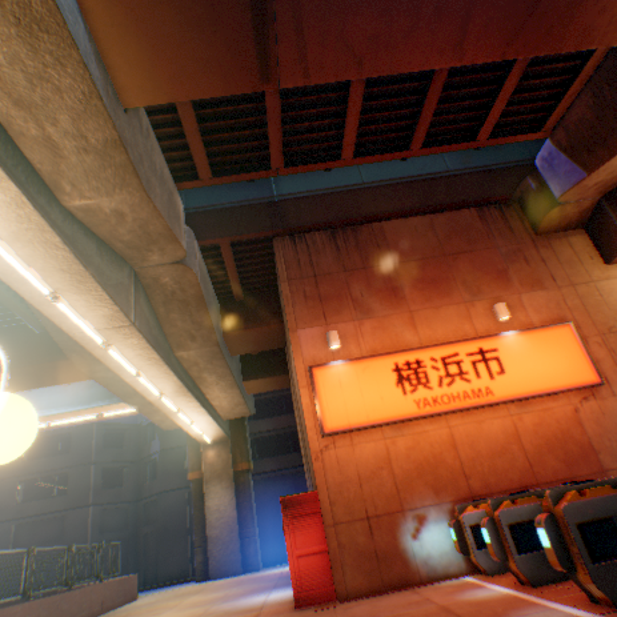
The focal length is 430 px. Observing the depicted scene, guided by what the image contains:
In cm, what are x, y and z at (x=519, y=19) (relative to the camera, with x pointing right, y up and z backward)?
(329, 454, -665)

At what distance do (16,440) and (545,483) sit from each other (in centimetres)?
1054

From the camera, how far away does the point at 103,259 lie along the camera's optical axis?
861 centimetres

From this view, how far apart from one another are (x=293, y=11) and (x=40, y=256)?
5.69m

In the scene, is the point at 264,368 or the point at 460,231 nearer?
the point at 460,231

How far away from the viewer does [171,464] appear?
3282 cm

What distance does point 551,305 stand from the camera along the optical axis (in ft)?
37.5

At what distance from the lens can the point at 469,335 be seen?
11.0 m

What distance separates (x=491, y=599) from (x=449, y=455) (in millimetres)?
3572

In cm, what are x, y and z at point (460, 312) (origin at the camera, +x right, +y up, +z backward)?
(397, -9, -1132)

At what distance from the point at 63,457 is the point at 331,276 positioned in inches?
1238

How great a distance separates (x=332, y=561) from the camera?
28.8 ft

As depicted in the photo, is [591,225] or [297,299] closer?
[297,299]

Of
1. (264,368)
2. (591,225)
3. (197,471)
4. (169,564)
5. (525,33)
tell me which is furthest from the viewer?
(169,564)

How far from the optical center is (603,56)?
916 cm

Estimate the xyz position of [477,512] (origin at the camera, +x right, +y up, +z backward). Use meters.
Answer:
(3.31, -3.99, -8.59)

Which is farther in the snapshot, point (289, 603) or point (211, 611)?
point (211, 611)

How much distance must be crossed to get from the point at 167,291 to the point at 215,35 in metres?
6.92

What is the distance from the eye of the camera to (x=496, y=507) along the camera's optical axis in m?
7.20

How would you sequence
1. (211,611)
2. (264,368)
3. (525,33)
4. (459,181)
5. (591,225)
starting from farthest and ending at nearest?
(264,368)
(459,181)
(591,225)
(211,611)
(525,33)

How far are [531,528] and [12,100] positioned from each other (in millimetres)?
9723

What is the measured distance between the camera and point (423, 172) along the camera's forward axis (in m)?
13.6

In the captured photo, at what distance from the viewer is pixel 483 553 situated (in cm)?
827
